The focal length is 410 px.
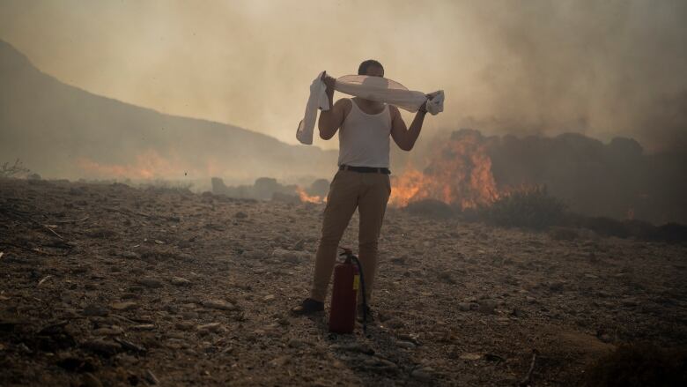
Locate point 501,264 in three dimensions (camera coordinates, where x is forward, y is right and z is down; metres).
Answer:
(7.16, 2.75, 1.24)

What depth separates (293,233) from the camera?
8.12 meters

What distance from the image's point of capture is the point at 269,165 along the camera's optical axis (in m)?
64.7

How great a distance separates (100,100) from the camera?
47.3m

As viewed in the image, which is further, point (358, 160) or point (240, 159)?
point (240, 159)

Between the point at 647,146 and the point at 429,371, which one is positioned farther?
the point at 647,146

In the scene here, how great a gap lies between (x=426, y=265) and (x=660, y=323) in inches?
119

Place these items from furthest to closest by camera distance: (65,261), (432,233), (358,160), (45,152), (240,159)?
(240,159) > (45,152) > (432,233) > (65,261) > (358,160)

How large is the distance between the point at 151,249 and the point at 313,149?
213ft

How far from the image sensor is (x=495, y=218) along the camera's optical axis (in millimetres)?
12258

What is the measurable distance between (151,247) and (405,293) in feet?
11.4

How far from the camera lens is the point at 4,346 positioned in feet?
7.84

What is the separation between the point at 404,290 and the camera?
5.17 metres

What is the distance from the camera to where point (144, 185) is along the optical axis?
1678cm

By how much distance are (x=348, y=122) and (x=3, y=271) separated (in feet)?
11.3

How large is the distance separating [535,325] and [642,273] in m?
4.20

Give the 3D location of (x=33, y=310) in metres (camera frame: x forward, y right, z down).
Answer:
(2.97, -2.24, 0.85)

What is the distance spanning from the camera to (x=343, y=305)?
133 inches

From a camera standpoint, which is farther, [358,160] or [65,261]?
[65,261]

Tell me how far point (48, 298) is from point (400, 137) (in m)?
3.29

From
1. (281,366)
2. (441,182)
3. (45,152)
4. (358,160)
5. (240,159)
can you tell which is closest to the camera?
(281,366)

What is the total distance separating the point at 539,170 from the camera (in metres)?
19.0

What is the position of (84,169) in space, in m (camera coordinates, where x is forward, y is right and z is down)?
(34.47, -21.75, -1.99)
